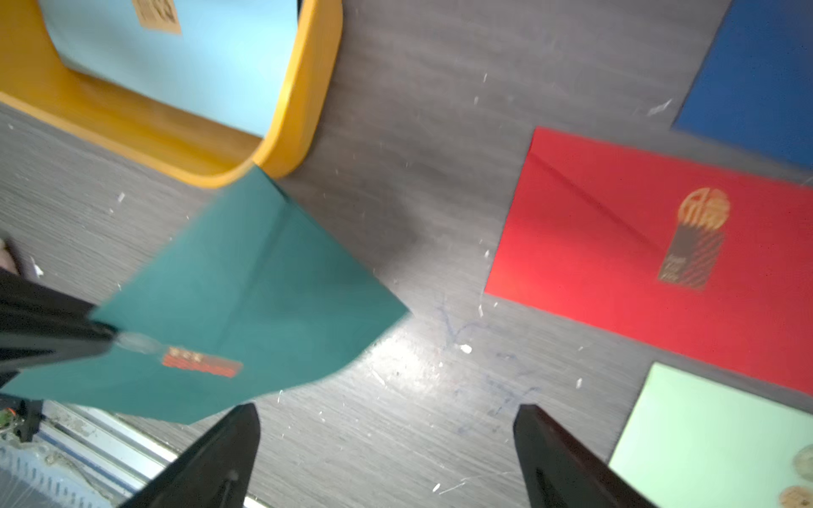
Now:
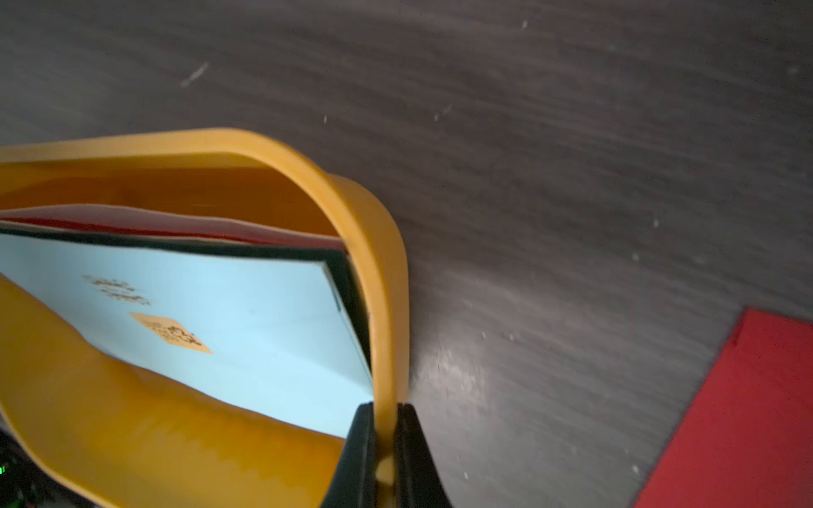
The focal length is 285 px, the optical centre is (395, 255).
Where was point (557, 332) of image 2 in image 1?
[436, 157]
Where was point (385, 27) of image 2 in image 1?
out of view
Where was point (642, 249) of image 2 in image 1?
[479, 95]
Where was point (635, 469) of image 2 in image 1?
[487, 251]
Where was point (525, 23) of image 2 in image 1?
out of view
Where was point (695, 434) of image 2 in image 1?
[517, 217]
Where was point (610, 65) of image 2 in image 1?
out of view
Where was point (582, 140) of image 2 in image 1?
[443, 28]
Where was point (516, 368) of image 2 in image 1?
[412, 188]
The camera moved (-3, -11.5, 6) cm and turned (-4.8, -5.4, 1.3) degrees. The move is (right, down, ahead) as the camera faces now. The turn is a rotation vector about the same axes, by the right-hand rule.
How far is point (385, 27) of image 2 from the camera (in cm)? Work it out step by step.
Same point in image 1: out of view, so can't triangulate
Estimated depth ≈ 12.7 cm
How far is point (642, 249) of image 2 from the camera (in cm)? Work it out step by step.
Same point in image 1: (479, 95)
Lens distortion: small, but non-square pixels can throw off triangulation
Estimated depth ≈ 11.6 cm
